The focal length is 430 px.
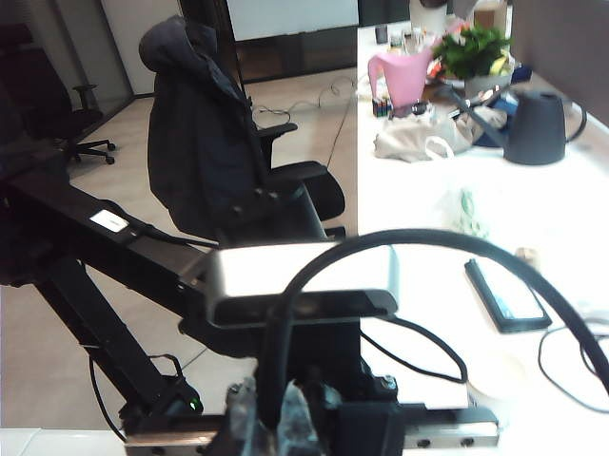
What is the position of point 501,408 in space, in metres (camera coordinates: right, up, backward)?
(0.227, -0.215, -0.514)

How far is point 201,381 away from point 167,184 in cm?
77.8

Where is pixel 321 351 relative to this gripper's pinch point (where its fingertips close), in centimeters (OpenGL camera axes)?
(1.4, -2.2, -10.9)

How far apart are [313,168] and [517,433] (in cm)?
141.5

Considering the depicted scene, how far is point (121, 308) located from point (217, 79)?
1351mm

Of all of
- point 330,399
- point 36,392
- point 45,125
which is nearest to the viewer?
point 330,399

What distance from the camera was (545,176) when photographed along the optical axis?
42.47 inches

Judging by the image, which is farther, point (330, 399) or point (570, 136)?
point (570, 136)

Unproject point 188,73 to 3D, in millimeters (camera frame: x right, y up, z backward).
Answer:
(-392, 496, -1406)

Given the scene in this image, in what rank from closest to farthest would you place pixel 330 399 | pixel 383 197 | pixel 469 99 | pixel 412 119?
pixel 330 399, pixel 383 197, pixel 412 119, pixel 469 99

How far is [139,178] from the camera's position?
3.372 m

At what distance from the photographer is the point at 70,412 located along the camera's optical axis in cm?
166.6

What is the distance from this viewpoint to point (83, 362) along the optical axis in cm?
188.2

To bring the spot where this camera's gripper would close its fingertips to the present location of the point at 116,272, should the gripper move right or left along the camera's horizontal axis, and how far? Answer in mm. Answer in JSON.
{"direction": "left", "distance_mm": 150}

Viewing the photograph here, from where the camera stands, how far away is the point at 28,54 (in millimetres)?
3378

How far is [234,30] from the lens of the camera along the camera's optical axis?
388.1 centimetres

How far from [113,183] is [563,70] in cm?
304.9

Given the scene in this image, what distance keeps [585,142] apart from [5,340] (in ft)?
8.271

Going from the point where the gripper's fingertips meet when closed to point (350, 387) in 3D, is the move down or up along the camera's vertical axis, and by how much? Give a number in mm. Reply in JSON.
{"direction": "down", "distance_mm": 41}

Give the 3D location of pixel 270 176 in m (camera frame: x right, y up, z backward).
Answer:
(-0.160, 0.205, -1.757)

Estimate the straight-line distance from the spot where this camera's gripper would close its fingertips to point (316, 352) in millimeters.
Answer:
112

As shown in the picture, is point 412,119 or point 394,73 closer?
point 412,119

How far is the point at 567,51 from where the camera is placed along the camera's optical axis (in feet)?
4.536

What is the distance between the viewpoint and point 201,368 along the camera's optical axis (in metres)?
1.754

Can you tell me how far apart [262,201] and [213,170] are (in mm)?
1310

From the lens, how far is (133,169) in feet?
11.640

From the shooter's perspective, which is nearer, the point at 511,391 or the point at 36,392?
the point at 511,391
